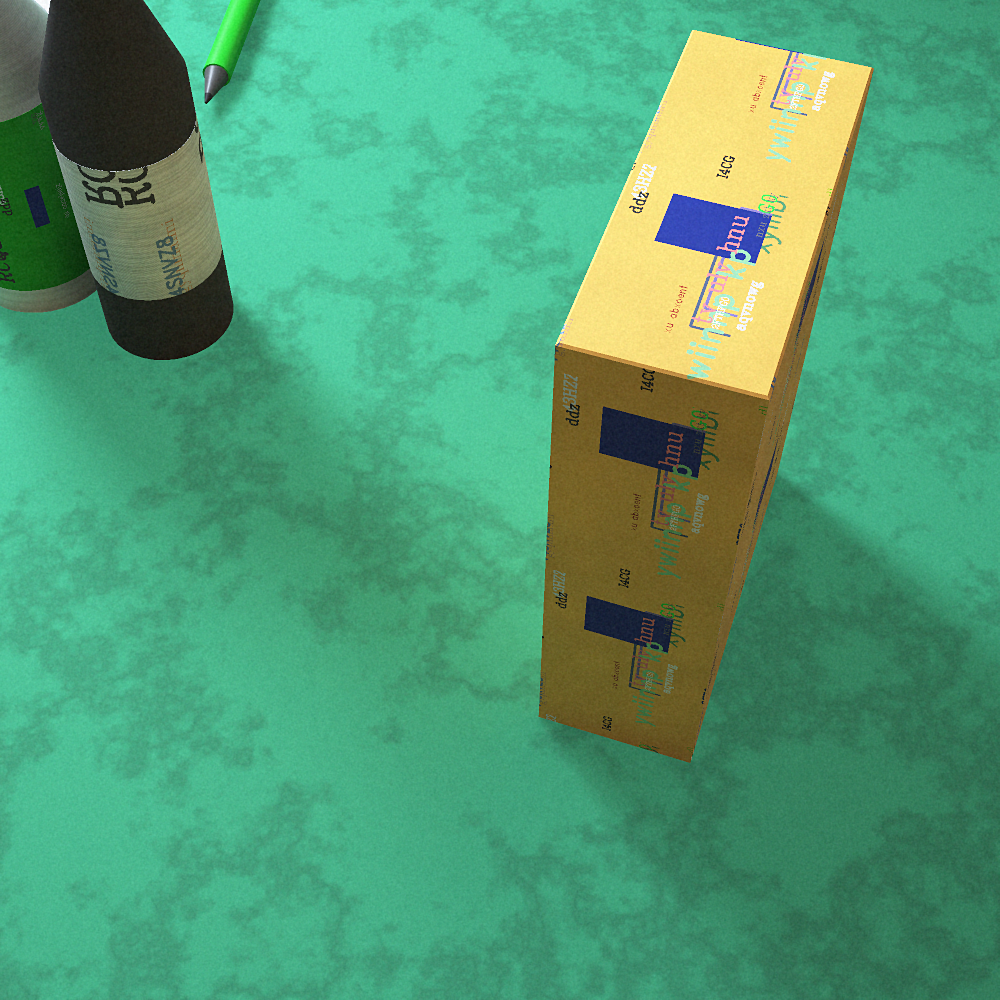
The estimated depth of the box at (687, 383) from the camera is 430 mm.
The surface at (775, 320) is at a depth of 441 mm.
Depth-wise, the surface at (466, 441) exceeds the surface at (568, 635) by 139 mm.
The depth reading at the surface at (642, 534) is 493 mm.
